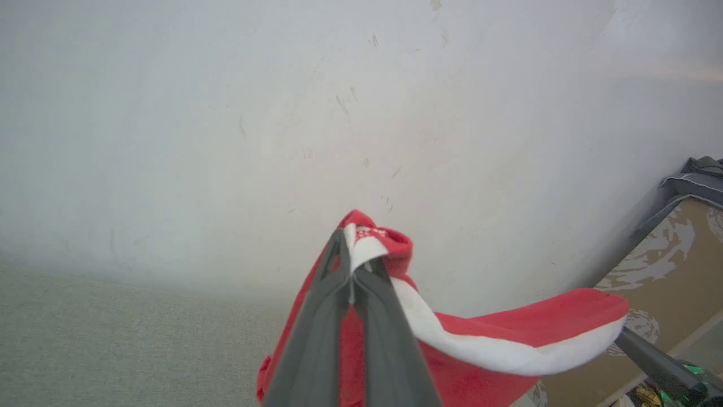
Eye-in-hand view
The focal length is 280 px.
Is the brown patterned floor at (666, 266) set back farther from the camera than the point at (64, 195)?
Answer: yes
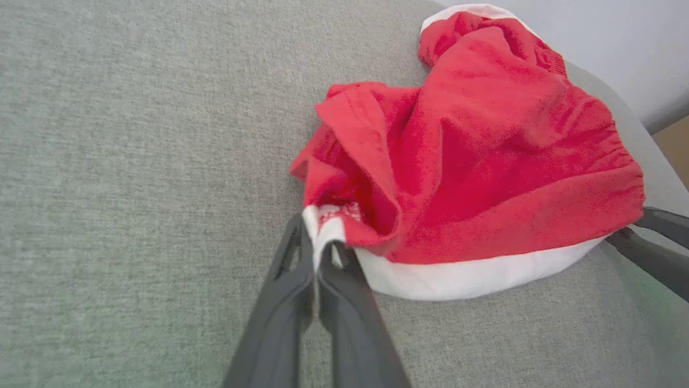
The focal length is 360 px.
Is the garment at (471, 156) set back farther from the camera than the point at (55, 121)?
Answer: yes
